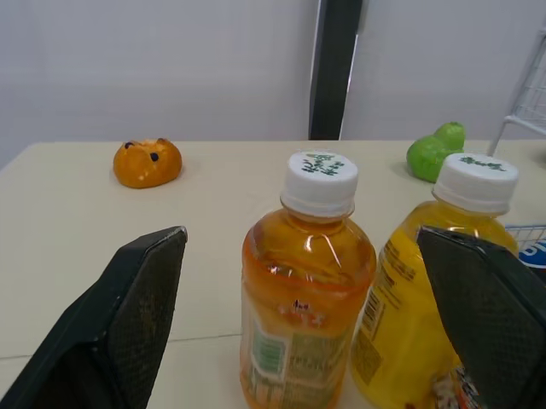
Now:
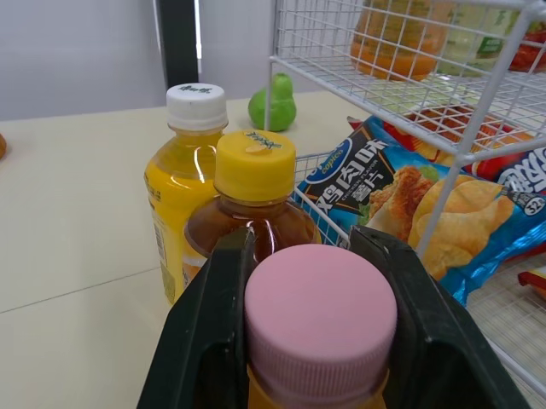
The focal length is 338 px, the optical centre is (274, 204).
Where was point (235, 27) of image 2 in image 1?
[388, 63]
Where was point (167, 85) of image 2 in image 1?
[313, 119]
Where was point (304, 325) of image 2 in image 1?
out of view
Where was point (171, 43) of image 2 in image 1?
[324, 76]
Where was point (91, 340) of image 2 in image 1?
hidden
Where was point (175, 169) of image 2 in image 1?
hidden
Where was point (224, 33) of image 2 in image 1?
[377, 68]
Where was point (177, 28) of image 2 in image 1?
[333, 62]
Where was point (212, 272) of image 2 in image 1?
on the gripper
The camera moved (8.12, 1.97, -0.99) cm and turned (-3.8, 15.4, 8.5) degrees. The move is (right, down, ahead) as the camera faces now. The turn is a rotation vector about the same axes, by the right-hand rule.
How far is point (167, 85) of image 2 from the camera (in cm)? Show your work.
Same point in image 1: (313, 119)
Lens distortion: small
Without the rotation = (313, 119) rotated by (3.8, -15.4, -8.5) degrees = (207, 96)
Parallax in x = 207 - 167 = 40 px
Pixels from centre = 207 - 274 = -67 px
Depth = (focal length * move right - pixels from centre * move ahead) / parallax = (338 * 8.12 - (-67) * (-0.99)) / 40 = (2744.56 - 66.33) / 40 = 2678.23 / 40 = 67.0 cm
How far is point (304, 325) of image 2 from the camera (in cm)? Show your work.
Same point in image 1: out of view, so can't triangulate
Depth: about 6.2 cm
